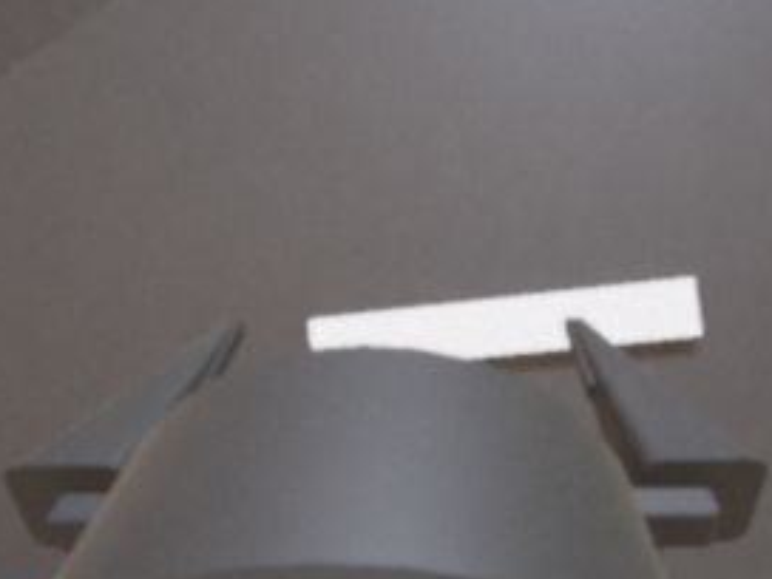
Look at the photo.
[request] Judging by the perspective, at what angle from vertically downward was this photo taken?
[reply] About 14°
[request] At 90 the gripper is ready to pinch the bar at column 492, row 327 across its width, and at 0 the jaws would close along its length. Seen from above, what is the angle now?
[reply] About 5°
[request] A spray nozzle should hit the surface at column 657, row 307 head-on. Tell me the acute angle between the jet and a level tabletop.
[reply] About 90°
